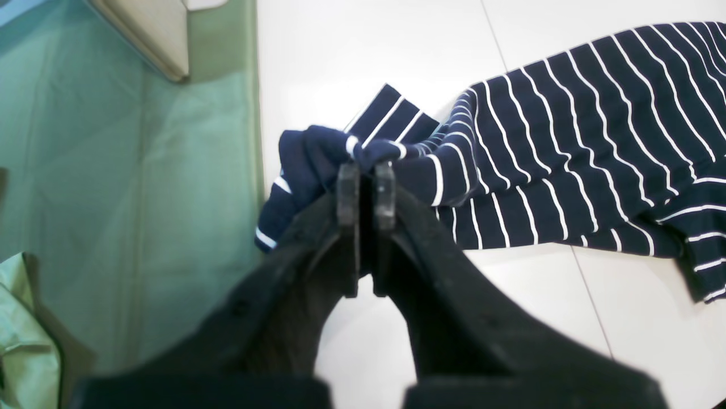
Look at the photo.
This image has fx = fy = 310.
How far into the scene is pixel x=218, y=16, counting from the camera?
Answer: About 0.381 metres
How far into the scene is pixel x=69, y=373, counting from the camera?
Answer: About 0.302 metres
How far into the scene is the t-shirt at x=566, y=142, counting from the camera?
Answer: About 0.321 metres
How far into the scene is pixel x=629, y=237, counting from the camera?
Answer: About 0.296 metres
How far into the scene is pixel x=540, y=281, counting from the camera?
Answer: About 0.296 metres
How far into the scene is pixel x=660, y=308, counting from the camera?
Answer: About 0.283 metres
